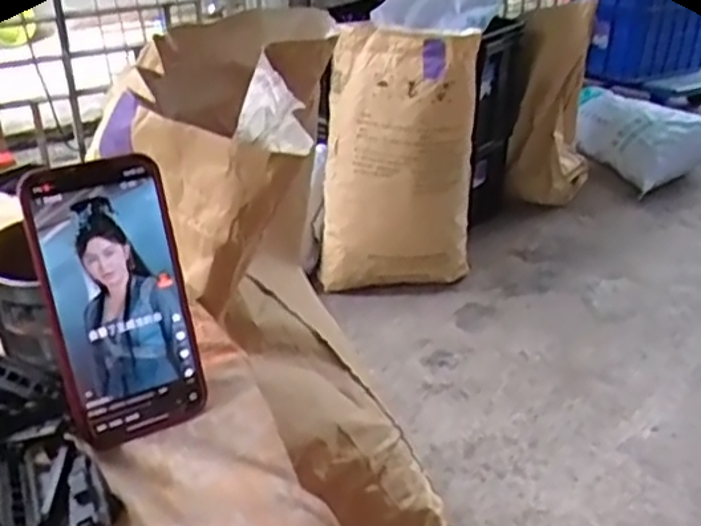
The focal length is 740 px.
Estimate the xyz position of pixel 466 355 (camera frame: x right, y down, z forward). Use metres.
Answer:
(0.232, 0.184, 1.483)

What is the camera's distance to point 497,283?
1.574m

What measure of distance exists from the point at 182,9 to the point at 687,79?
3.878ft

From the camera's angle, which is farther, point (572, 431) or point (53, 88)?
point (53, 88)

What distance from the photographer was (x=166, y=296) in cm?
43.3

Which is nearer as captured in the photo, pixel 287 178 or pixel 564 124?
pixel 287 178

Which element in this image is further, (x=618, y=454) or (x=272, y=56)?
(x=618, y=454)

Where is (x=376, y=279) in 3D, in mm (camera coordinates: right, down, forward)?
(56, 36, 1606)

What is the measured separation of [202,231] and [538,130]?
39.37 inches

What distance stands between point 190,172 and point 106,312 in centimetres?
16.2

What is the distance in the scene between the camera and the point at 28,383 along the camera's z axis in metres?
0.444

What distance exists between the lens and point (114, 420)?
0.430m

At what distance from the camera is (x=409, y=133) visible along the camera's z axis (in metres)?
1.323

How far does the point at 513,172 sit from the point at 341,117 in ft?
1.231

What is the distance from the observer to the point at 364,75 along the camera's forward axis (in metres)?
1.343

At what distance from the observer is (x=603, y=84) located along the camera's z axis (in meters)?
1.395

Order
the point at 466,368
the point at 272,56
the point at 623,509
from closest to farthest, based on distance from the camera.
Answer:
the point at 272,56
the point at 623,509
the point at 466,368

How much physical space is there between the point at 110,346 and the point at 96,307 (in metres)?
0.024

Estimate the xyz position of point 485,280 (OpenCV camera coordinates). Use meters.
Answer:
(0.284, 0.038, 1.570)

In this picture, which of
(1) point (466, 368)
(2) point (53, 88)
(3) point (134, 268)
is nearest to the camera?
(3) point (134, 268)

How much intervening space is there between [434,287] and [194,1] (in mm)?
914

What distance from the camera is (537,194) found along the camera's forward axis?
1.561 m

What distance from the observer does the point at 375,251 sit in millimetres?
1545
